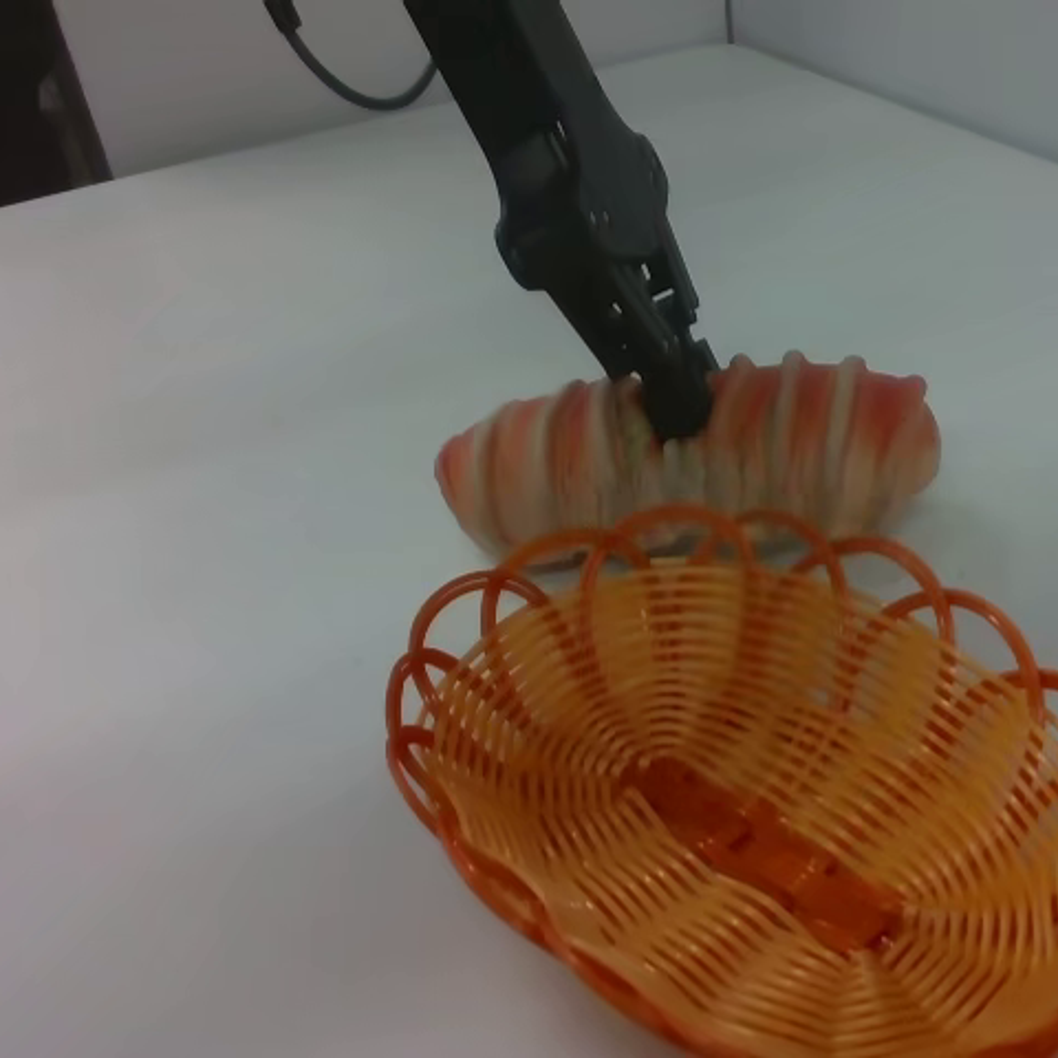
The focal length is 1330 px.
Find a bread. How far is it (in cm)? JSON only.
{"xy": [829, 430], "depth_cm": 36.9}
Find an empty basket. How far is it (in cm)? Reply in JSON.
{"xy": [644, 730], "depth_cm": 32.3}
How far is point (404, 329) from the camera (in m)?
0.57
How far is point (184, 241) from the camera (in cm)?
69.6
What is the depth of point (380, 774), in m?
0.34
